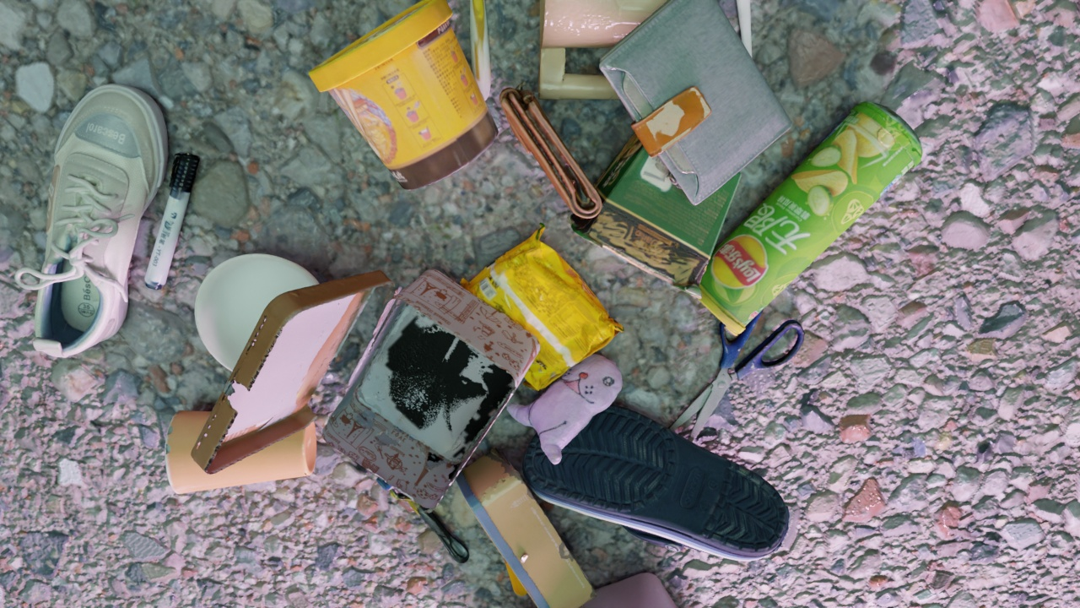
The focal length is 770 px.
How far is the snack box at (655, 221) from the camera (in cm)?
64.0
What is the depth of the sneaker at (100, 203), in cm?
65.1
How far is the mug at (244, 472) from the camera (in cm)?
73.8
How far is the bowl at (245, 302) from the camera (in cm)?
69.2
